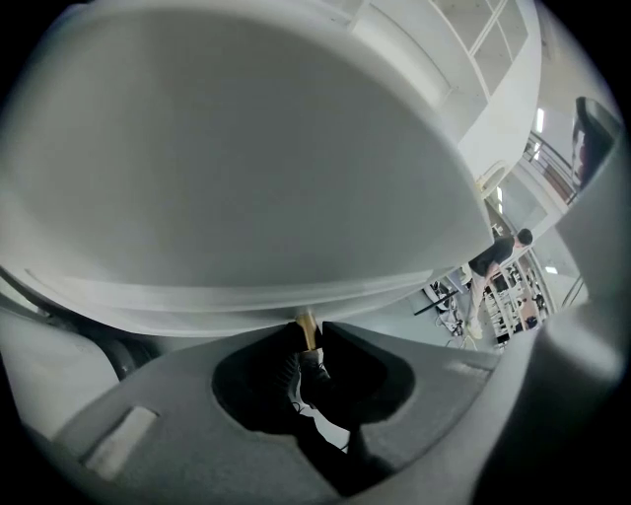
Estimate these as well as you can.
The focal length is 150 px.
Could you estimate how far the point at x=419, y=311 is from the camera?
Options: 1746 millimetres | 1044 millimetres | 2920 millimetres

1044 millimetres

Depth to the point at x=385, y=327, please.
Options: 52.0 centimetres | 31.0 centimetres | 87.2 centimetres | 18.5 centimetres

87.2 centimetres

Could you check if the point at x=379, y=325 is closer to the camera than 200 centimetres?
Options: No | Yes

Yes

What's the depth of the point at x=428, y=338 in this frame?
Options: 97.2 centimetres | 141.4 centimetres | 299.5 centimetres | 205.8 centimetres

97.2 centimetres

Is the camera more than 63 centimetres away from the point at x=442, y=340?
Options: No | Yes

Yes

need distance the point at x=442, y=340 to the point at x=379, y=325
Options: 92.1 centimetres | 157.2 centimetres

92.1 centimetres

